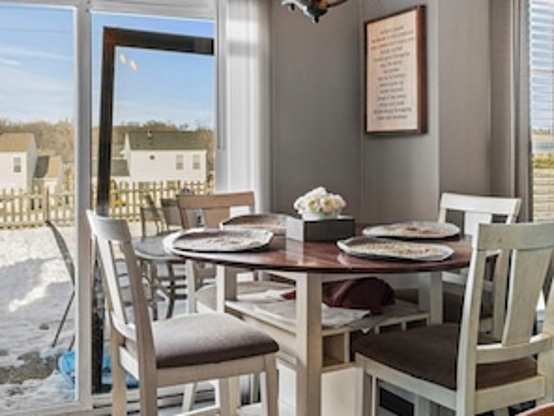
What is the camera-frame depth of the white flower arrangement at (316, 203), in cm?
253.1
